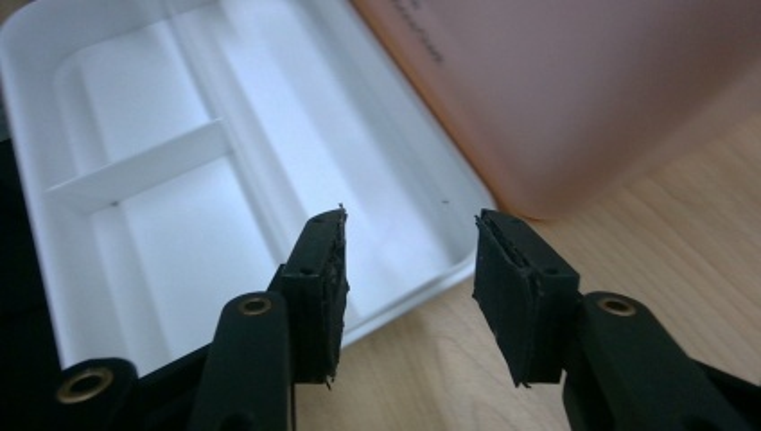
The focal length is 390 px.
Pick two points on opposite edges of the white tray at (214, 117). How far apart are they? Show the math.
Physical span ~ 18.0 cm
Edges: (27, 196), (444, 134)
Apparent span = sqrt((444 - 27)**2 + (196 - 134)**2) = 422 px
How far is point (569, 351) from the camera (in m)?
0.073
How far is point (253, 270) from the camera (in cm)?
16.9
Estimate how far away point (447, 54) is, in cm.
16.6
